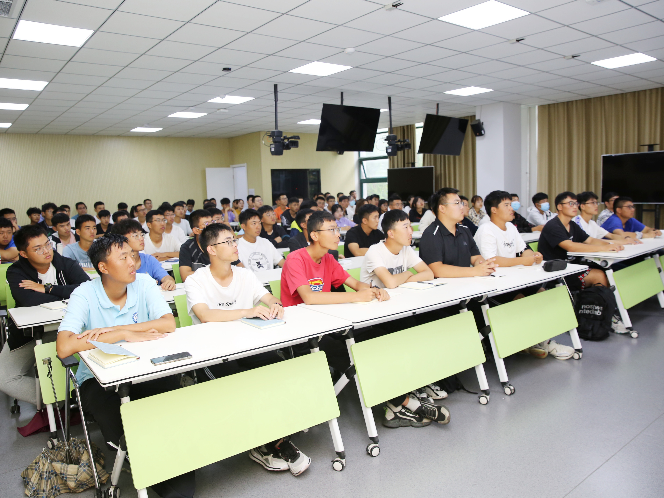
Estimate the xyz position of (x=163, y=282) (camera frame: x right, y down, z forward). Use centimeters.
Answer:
(-128, 26, 351)

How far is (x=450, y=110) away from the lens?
9906mm

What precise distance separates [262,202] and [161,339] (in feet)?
28.1

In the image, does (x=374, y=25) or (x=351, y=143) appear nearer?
(x=374, y=25)

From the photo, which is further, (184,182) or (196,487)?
(184,182)

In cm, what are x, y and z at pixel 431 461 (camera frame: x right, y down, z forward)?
(52, 112, 243)

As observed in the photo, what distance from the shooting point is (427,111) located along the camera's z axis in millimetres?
9891

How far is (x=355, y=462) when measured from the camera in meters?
2.45

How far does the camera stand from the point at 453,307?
3488mm

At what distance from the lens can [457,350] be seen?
3014 mm

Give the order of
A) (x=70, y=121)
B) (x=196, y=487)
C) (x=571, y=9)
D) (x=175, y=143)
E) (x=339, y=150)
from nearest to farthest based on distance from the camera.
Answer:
(x=196, y=487)
(x=571, y=9)
(x=339, y=150)
(x=70, y=121)
(x=175, y=143)

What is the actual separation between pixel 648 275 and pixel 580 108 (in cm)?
565

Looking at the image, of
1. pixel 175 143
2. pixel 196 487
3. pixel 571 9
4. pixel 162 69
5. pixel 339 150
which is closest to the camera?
pixel 196 487

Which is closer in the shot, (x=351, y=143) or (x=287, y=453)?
(x=287, y=453)

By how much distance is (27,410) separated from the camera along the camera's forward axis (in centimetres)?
318

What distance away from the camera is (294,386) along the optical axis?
237 cm

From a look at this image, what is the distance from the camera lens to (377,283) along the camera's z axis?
3.43 m

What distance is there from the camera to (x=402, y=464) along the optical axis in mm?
2416

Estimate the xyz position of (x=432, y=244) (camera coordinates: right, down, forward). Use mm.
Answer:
(802, -34, 3688)

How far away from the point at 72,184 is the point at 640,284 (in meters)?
11.8

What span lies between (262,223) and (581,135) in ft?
23.3

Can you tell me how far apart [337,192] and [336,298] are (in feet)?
35.3

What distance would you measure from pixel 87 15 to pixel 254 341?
351 cm
